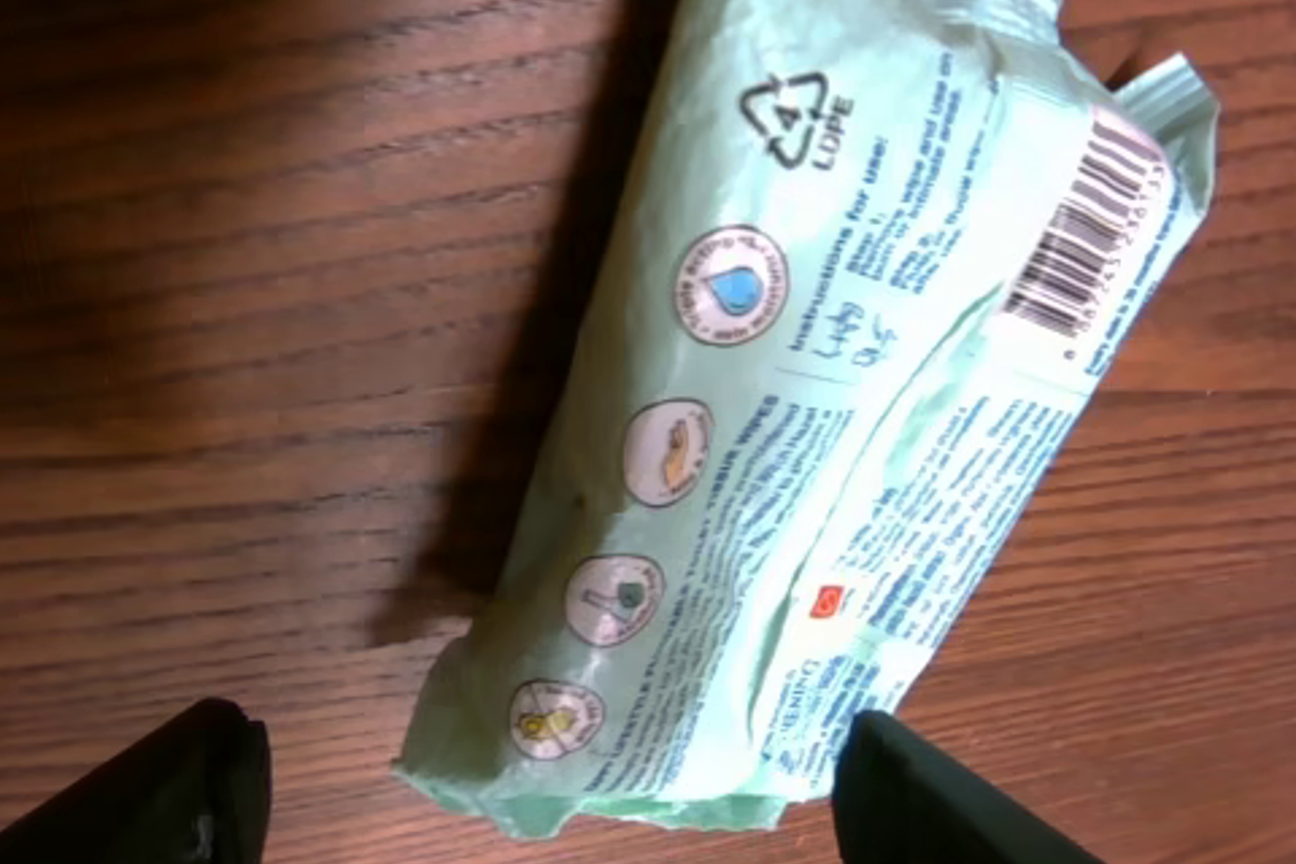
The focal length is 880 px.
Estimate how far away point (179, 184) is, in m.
0.097
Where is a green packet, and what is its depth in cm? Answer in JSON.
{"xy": [911, 209], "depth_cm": 9.1}
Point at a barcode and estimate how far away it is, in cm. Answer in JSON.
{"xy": [1057, 292], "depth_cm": 10.2}
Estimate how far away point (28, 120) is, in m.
0.090
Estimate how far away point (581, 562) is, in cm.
10.0
